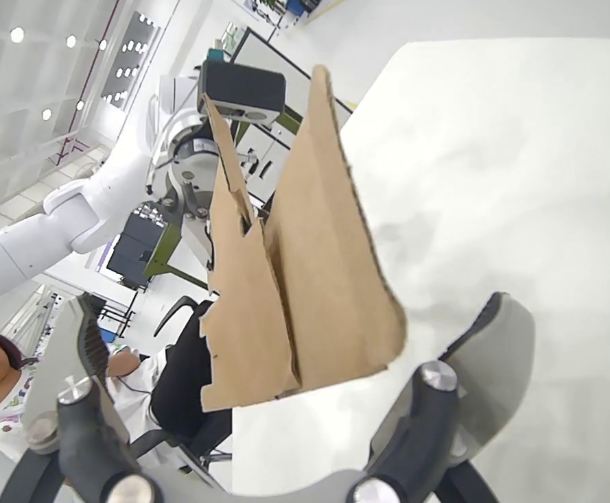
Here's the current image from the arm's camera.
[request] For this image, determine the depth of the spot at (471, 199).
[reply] It's about 0.312 meters away.
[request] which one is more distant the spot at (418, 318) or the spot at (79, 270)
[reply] The spot at (79, 270) is further.
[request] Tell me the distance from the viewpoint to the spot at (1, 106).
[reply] Close to 4.219 meters.
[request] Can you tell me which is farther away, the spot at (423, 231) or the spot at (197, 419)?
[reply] Probably the spot at (197, 419).
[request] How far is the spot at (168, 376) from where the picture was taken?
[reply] 0.791 meters from the camera.
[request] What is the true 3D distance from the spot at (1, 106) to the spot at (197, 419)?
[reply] Estimated: 5.968 meters.
